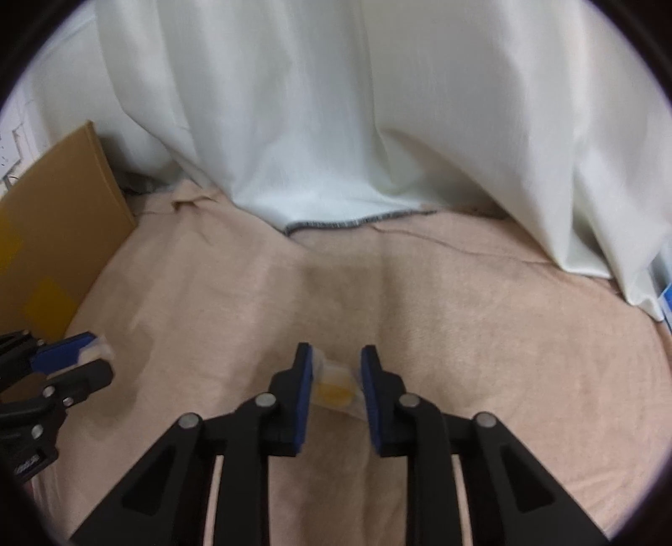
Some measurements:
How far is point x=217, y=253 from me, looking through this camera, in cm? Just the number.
20.4
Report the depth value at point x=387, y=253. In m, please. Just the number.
0.190
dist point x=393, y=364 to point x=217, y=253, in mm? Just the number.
166
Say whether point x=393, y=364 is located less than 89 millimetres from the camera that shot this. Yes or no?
no
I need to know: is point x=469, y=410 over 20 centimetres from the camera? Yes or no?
no
